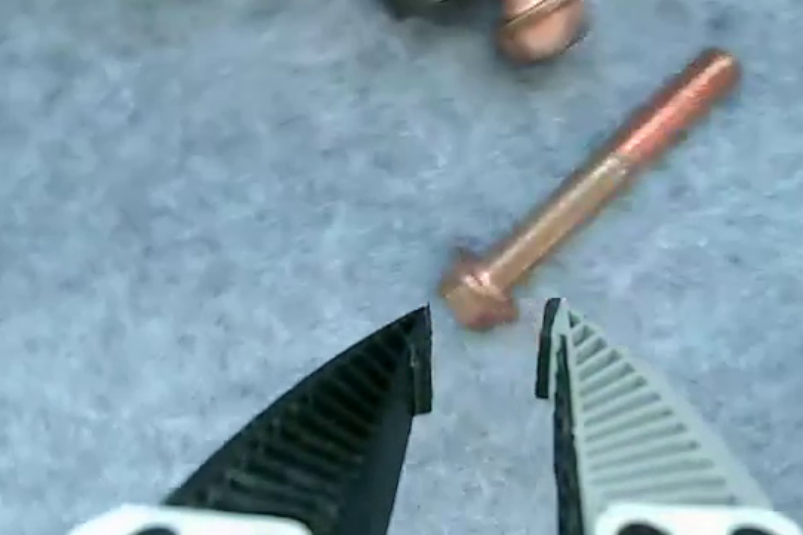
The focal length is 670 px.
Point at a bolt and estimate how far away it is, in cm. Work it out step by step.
Location: (585, 188)
Opposite edges: (455, 318), (712, 49)
Span in pixels = sqrt((712 - 455)^2 + (318 - 49)^2) = 372 px
Actual span: about 7.7 cm
Depth = focal length * actual span / span in pixels = 670 * 7.7 / 372 = 13.9 cm
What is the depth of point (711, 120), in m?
0.137
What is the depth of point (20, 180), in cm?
14.3
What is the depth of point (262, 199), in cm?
14.4
